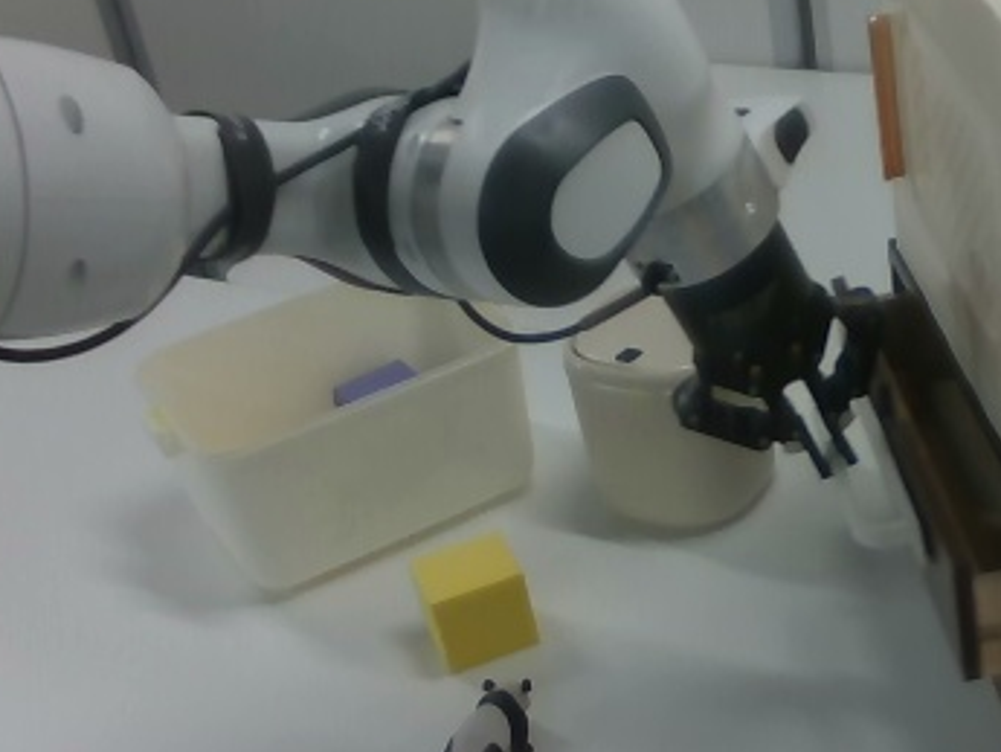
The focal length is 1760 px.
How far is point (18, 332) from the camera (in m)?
0.618
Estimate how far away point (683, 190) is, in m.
0.854
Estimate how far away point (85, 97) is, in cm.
61.0
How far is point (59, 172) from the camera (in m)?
0.594
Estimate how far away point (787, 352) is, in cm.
95.7
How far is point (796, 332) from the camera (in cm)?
96.0
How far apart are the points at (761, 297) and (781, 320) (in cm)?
2.0
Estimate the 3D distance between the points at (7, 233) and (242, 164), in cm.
20.5
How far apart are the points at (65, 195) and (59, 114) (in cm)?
2.8
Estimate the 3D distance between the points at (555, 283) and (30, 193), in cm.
25.1
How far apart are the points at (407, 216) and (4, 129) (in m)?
0.229
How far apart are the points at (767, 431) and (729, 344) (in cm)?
8.9
